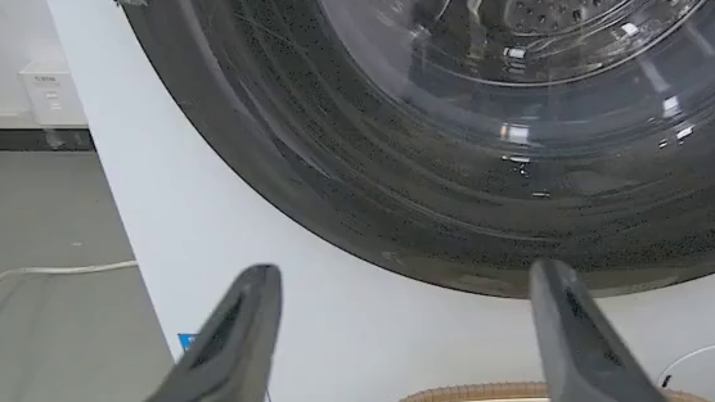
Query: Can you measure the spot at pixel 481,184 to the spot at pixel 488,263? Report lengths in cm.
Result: They're about 5.6 centimeters apart.
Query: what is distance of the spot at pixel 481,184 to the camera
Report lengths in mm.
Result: Approximately 404 millimeters.
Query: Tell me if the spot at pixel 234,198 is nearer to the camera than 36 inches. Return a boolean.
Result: true
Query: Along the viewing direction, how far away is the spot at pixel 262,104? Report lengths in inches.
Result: Estimated at 15.0 inches.
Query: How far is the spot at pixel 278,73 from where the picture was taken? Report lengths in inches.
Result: It's 14.9 inches away.
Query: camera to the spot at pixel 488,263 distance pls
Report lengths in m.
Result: That's 0.418 meters.
